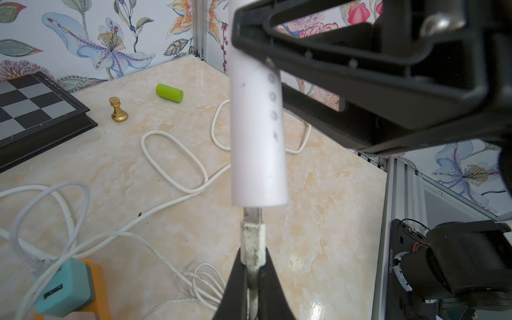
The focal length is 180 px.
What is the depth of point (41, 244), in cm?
23.5
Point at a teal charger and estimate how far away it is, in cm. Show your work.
Position in the image: (68, 292)
Edges: (50, 280), (85, 305)
Apparent size = √((85 - 50)² + (305 - 280)²) = 43 px
Actual size ≈ 3.9 cm
Depth = focal length · actual size / apparent size = 180 · 3.9 / 43 = 16.3 cm
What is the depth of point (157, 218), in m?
0.285
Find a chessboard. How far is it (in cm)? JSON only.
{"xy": [43, 117], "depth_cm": 30.8}
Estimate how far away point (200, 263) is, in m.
0.263
